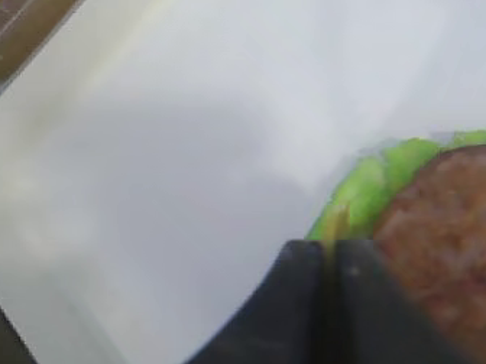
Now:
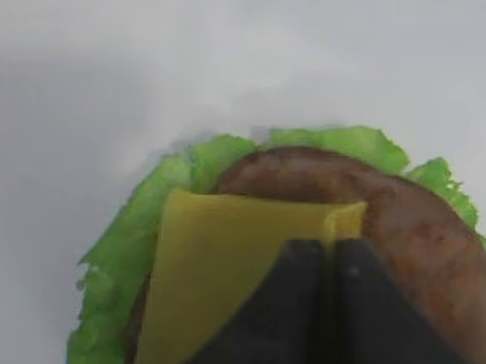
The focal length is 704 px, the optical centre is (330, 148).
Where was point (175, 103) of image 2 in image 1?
[362, 114]
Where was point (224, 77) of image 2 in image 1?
[404, 89]
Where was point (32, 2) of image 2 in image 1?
[236, 35]
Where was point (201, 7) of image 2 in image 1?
[381, 29]
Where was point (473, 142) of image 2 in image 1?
out of view
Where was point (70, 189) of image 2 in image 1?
[275, 192]
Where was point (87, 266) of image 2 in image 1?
hidden
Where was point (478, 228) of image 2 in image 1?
out of view
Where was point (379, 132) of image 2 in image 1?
out of view
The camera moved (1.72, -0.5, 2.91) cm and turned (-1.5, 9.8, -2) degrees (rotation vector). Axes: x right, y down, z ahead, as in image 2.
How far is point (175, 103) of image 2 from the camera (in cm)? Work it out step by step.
In image 1: (362, 114)
Lens distortion: small
Without the rotation = (362, 114) rotated by (1.5, -9.8, 2) degrees = (243, 94)
Parallax in x = 243 - 175 = 68 px
Pixels from centre = 243 - 330 = -87 px
Depth = (focal length * move right - pixels from centre * move ahead) / parallax = (704 * 1.72 - (-87) * 2.91) / 68 = (1210.88 - (-253.17)) / 68 = 1464.05 / 68 = 21.5 cm
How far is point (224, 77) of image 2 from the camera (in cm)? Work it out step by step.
In image 1: (404, 89)
Lens distortion: small
Without the rotation = (404, 89) rotated by (1.5, -9.8, 2) degrees = (286, 71)
Parallax in x = 286 - 224 = 62 px
Pixels from centre = 286 - 330 = -44 px
Depth = (focal length * move right - pixels from centre * move ahead) / parallax = (704 * 1.72 - (-44) * 2.91) / 62 = (1210.88 - (-128.04)) / 62 = 1338.92 / 62 = 21.6 cm
